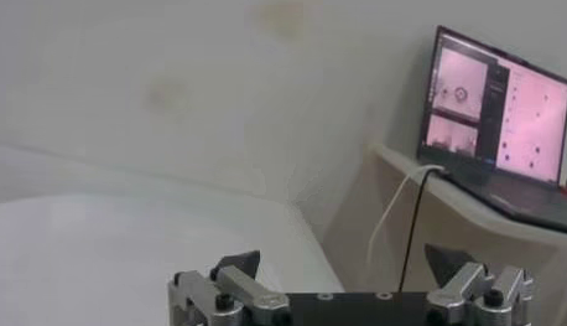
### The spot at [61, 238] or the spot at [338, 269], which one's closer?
It looks like the spot at [61, 238] is nearer.

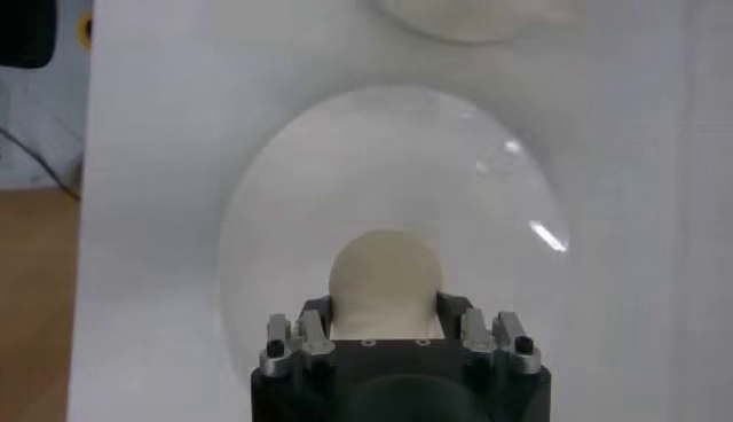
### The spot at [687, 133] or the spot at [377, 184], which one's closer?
It looks like the spot at [377, 184] is nearer.

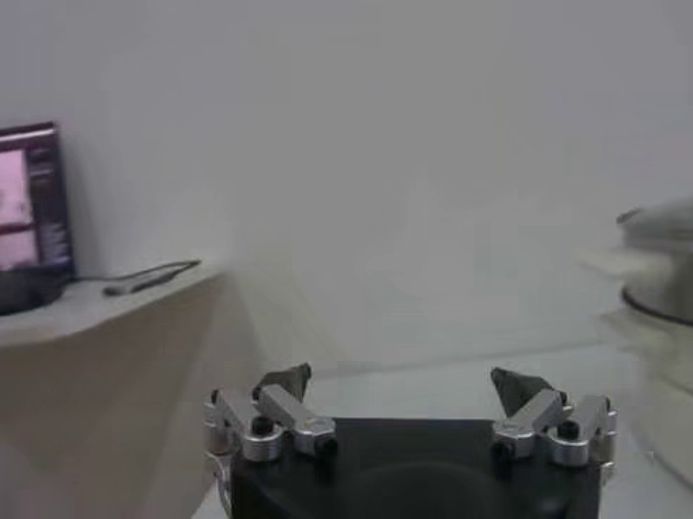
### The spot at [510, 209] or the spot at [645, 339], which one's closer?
It looks like the spot at [645, 339] is nearer.

